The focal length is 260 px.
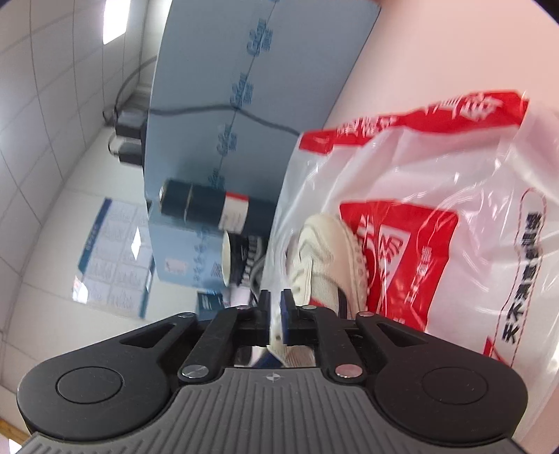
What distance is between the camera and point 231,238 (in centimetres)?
51.3

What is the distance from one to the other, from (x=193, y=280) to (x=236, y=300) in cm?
21.3

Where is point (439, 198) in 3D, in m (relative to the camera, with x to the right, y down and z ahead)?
(0.115, -0.024, 0.151)

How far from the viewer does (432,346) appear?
61mm

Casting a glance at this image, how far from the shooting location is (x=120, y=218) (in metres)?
2.431

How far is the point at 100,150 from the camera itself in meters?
2.741

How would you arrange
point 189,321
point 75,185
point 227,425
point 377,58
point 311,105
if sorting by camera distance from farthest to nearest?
point 75,185 → point 311,105 → point 377,58 → point 189,321 → point 227,425

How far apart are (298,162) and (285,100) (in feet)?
0.350

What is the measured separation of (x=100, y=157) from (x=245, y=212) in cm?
323.6

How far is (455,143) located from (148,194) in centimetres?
50.7

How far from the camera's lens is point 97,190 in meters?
2.471

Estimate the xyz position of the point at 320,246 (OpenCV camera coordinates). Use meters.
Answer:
(0.043, 0.011, 0.224)

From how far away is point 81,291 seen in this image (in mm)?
1930

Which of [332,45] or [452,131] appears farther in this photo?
[332,45]

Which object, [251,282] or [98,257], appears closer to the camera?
[251,282]

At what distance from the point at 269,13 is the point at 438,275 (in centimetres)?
35.9

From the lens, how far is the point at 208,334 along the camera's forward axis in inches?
2.94

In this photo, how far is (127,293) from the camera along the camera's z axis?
82.65 inches

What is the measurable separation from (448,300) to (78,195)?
3.236 metres

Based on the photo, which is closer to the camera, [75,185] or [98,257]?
[98,257]

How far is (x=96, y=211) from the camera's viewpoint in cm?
235.8

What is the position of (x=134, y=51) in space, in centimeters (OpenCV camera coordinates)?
(-205.3, -273.5, 280.4)

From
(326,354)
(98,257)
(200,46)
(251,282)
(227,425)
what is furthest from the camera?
(98,257)
